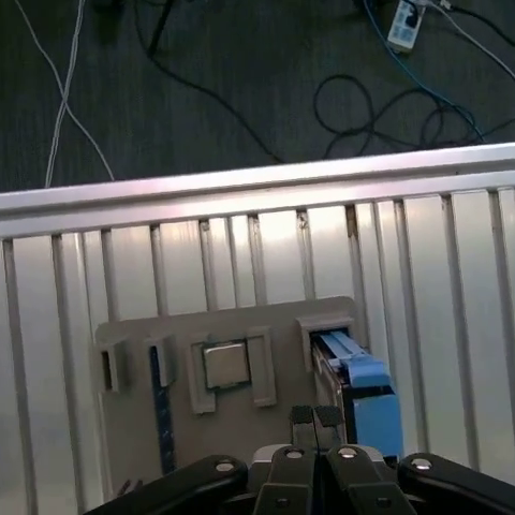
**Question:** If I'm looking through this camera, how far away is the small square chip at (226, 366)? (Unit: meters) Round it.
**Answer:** Depth: 0.32 m.

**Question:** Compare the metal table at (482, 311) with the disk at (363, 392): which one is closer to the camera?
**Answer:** That's the disk.

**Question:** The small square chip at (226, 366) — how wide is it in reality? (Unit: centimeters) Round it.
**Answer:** Around 3 cm, I'd say.

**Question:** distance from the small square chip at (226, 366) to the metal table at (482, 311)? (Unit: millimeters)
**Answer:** Roughly 212 mm.

